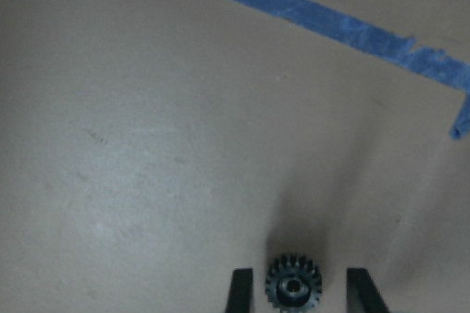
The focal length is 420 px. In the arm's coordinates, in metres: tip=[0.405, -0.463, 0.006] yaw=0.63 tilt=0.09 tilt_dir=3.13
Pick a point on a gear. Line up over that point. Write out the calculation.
Gear: at (294, 278)
Spot straight below the gripper: (300, 297)
Offset right in the image ≈ -0.002 m
Offset up in the image ≈ 0.007 m
Image right, in the arm's axes = (cos(yaw), sin(yaw)) = (cos(0.63), sin(0.63)) = (0.808, 0.589)
Image up, in the arm's axes = (-sin(yaw), cos(yaw)) = (-0.589, 0.808)
Move = offset right × image right + offset up × image up = -0.002 × (0.808, 0.589) + 0.007 × (-0.589, 0.808) = (-0.006, 0.004) m
Goal = tip + move = (0.405, -0.463) + (-0.006, 0.004) = (0.399, -0.459) m
Distance to move = √((-0.006)² + 0.004²) = 0.007 m
Already lined up (within 0.02 m)? 0.007 < 0.02, so yes
